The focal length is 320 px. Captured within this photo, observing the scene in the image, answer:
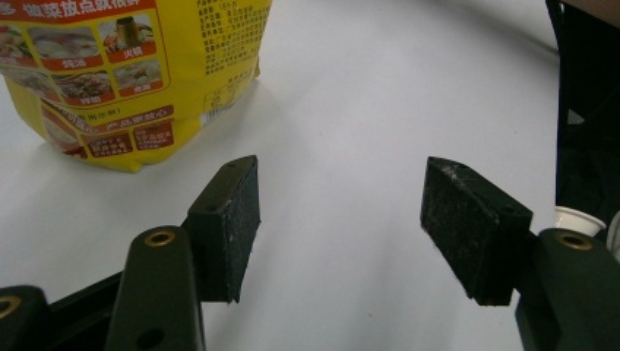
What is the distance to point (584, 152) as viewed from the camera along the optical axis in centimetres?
34.7

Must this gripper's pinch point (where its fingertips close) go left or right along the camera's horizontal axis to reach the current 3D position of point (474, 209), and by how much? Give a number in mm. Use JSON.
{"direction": "right", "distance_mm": 30}

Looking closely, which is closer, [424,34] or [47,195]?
[47,195]

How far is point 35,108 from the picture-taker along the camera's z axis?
4.83 inches

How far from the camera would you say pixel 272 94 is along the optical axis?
20.7cm

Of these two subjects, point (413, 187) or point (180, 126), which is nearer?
point (180, 126)

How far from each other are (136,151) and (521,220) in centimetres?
15.3

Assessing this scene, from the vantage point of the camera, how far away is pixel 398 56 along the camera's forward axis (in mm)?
264

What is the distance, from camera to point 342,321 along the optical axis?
15.8 cm

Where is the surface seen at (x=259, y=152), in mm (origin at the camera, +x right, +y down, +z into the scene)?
(-29, -13, 185)

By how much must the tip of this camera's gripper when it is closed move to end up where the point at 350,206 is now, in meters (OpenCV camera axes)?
(0.014, 0.016, 0.076)

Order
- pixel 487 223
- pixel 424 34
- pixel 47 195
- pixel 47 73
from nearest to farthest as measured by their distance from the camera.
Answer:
pixel 487 223, pixel 47 73, pixel 47 195, pixel 424 34

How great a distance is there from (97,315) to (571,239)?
101 mm

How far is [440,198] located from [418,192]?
12.0 cm

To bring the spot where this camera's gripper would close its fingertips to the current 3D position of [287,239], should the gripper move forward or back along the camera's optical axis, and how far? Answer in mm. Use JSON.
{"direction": "forward", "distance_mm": 56}

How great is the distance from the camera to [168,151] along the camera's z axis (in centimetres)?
16.0

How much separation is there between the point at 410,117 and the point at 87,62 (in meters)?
0.201

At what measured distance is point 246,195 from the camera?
91mm

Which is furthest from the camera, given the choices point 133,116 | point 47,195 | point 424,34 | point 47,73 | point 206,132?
point 424,34

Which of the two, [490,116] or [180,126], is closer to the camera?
[180,126]

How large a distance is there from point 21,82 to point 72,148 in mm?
40

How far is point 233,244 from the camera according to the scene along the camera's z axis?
0.078 meters

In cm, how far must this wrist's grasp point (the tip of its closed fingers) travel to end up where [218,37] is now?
7.0

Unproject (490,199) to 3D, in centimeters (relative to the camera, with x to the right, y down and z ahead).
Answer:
(4.3, 0.6, 7.6)

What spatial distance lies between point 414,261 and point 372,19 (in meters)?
0.206

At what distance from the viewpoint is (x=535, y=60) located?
33.0 centimetres

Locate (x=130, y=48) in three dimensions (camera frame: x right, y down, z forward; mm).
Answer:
(-57, -40, 100)
